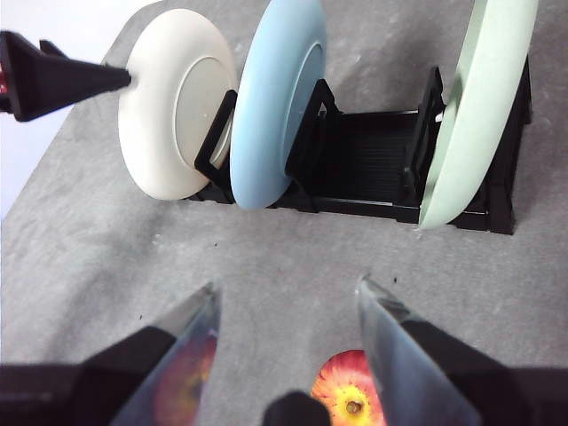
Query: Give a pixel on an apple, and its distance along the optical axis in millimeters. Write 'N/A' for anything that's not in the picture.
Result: <351, 400>, 262 millimeters
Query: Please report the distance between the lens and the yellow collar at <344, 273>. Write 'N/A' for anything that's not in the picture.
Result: N/A
